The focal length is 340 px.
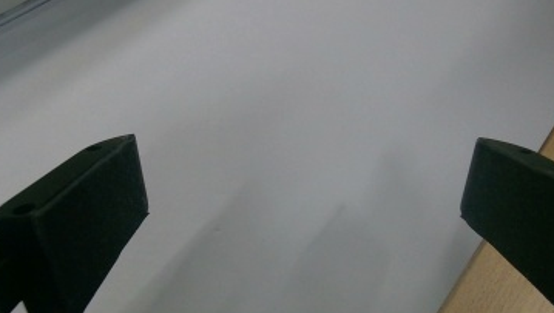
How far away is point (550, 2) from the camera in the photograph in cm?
18.3

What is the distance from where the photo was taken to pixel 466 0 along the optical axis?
18.5 cm

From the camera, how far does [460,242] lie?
119mm

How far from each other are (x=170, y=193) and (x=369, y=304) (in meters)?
0.08

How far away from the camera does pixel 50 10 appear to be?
0.19 meters

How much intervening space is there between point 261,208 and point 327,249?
0.03 m

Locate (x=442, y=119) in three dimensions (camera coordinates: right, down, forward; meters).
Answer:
(0.073, -0.016, 0.146)

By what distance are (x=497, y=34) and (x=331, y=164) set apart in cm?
11.9

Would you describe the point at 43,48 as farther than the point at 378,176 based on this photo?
Yes

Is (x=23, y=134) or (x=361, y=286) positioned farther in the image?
(x=23, y=134)

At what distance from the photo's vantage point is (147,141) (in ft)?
0.48

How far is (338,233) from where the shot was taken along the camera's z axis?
0.12 meters

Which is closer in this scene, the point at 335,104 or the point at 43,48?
the point at 335,104

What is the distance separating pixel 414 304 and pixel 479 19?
0.506ft

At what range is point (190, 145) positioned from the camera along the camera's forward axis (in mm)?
144

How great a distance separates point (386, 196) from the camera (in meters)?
0.13

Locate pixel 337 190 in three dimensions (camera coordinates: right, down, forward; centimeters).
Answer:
(2.4, 1.3, 13.1)

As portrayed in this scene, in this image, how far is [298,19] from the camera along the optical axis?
0.18 meters

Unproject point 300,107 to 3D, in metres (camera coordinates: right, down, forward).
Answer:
(0.011, -0.022, 0.152)

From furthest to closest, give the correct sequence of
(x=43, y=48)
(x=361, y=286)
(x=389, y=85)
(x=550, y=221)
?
(x=43, y=48), (x=389, y=85), (x=361, y=286), (x=550, y=221)

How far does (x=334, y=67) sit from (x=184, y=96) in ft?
0.24

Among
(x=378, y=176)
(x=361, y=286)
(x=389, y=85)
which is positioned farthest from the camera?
(x=389, y=85)

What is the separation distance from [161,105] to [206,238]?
68 mm
